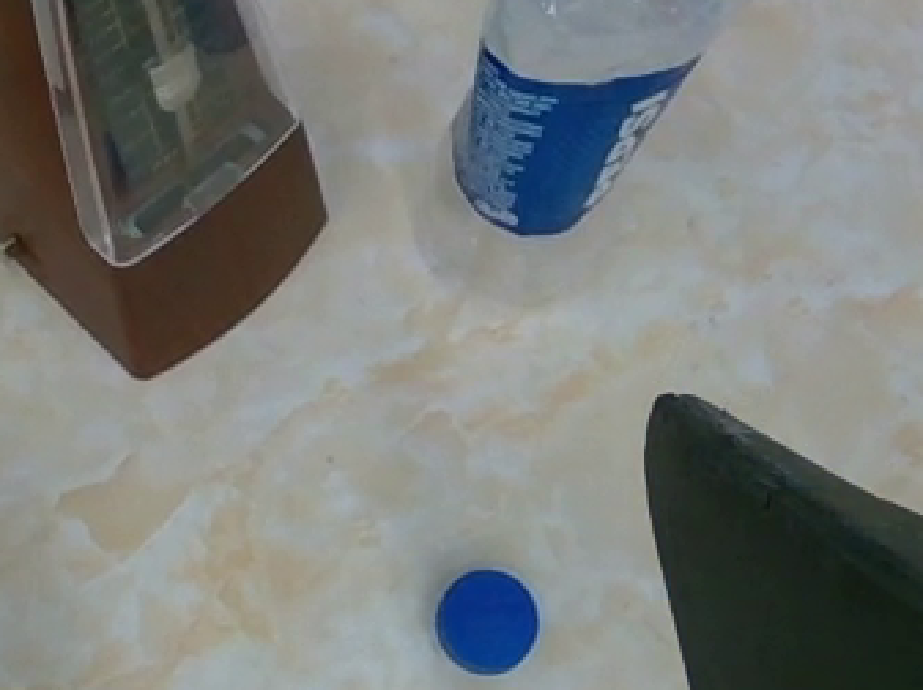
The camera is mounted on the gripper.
If the brown metronome at (127, 132) should be pushed toward the blue cap at (491, 625), do the fingers go on its right or left side in the camera image?
(1) left (2) right
=> (1)
If rows were numbered upward starting from the bottom edge, which of the blue cap at (491, 625) or the brown metronome at (127, 132) would be in a lower-numbered row?
(1) the brown metronome (2) the blue cap
=> (2)
Does nudging the brown metronome at (127, 132) on its left side, as the camera sees it, move it closer or farther, relative to the blue cap at (491, 625)?
(1) farther (2) closer
=> (2)
If a slot were just wide enough for the blue cap at (491, 625) to pass through, could the brown metronome at (127, 132) pass through it too?
(1) no (2) yes
=> (1)
If this image loads line by line from the top down, which of the brown metronome at (127, 132) or the blue cap at (491, 625) appears on screen first?
(1) the blue cap (2) the brown metronome
=> (2)
